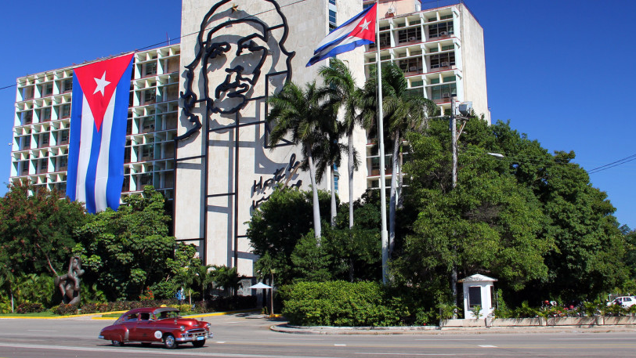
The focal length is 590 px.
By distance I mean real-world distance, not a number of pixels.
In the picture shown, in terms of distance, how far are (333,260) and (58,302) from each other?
3221 centimetres

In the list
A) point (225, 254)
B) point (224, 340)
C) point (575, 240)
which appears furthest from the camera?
point (225, 254)

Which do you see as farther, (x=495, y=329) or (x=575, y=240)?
(x=575, y=240)

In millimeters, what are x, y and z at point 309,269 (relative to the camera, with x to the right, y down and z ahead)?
(-511, 5835, 38264)

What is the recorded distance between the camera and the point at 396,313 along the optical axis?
30.1 meters

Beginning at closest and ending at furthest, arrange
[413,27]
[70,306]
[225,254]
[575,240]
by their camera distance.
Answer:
1. [575,240]
2. [70,306]
3. [225,254]
4. [413,27]

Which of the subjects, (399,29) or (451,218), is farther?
(399,29)

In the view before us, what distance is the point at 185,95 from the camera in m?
65.3

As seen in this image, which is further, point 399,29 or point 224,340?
point 399,29

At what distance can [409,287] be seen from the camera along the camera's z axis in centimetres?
3059

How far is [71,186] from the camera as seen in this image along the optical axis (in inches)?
2791

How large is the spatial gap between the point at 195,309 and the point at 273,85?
2317 cm

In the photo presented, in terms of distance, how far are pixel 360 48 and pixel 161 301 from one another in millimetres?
32304

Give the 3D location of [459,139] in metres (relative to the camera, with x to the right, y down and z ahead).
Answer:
(10.44, -2.89, 43.18)

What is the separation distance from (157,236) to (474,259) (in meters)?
33.5

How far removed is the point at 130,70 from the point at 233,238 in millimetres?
24680

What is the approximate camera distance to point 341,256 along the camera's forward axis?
37767 mm

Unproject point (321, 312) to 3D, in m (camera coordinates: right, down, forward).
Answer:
(0.20, 7.10, 31.61)

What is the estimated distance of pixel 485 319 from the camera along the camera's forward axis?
94.5 feet

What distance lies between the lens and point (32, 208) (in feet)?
177

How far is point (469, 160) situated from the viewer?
3181 cm

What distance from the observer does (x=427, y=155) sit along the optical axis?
31467 millimetres

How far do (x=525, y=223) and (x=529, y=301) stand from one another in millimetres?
14803
